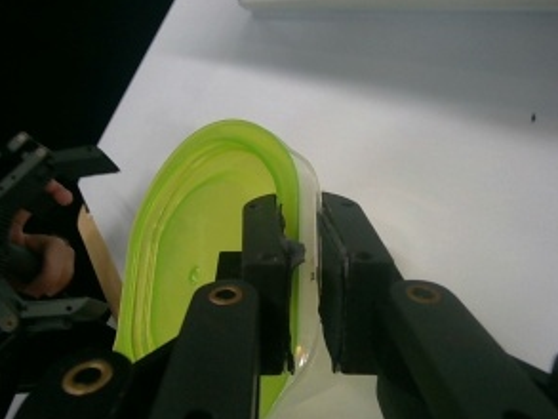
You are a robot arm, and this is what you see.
Q: Does the surface at 67,120 appear closer to the camera than the surface at 139,107 in this picture? Write 1 for yes and 0 for no.
A: 0
Q: How far away from the viewer does the surface at 338,90 sit in inches?
A: 8.8 inches
Q: depth of the surface at 332,162
Use inches.
A: 8.3 inches
Q: Of the surface at 528,31 and the surface at 328,139, which lies nearer to the camera?
A: the surface at 528,31
Q: What's the camera depth reading for the surface at 418,320 in inches?
A: 2.5 inches
Q: how far between the surface at 67,120 and the surface at 328,139
Use inches.
A: 21.5 inches
Q: Work out how far the surface at 332,162 is from the surface at 139,107. Use inches.
A: 11.3 inches
